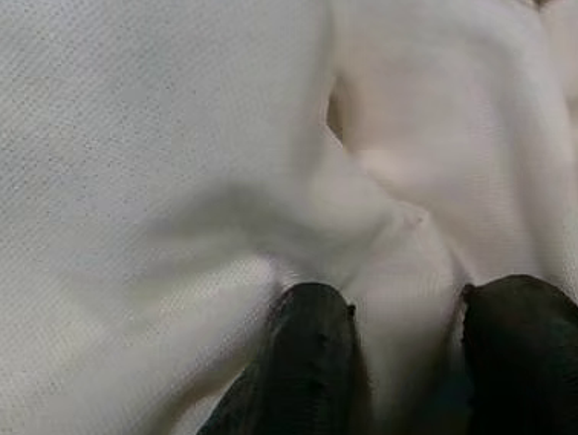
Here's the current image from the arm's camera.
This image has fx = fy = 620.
Question: Estimate how far from the lens the spot at (300,78) is.
Answer: 8.2 centimeters

Question: Estimate how far from the lens the spot at (474,140) is.
Answer: 9.7 centimeters

Question: Estimate how far from the lens the spot at (398,58) is.
Answer: 9.9 centimeters

Question: Estimate how far from the lens the spot at (461,92) is.
Answer: 9.8 centimeters

Question: Estimate how far from the lens the spot at (572,117) is.
Answer: 9.9 centimeters

